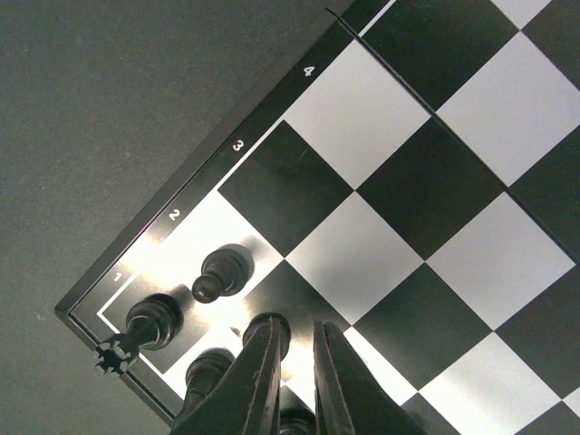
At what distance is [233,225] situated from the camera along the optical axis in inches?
4.61

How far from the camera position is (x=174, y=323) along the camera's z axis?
121 millimetres

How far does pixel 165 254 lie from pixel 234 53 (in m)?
0.074

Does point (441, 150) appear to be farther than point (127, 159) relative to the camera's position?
No

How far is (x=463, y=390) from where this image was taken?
11.5 centimetres

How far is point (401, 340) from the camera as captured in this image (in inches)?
4.55

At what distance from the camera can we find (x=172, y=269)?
0.399ft

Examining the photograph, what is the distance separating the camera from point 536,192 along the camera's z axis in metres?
0.105

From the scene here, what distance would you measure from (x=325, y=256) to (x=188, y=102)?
0.242 ft

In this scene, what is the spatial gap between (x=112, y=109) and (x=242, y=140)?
0.057 m

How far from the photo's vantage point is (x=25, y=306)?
5.83 inches

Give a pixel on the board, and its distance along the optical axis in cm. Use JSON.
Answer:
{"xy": [390, 227], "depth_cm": 11.1}

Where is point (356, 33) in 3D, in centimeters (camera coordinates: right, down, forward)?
(2.1, -5.5, 10.5)

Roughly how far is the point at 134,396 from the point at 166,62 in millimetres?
134

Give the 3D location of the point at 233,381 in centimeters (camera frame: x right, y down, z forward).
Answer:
(-0.9, 2.9, 6.2)

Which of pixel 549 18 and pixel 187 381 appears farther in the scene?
pixel 187 381

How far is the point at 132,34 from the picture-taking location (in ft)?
0.417
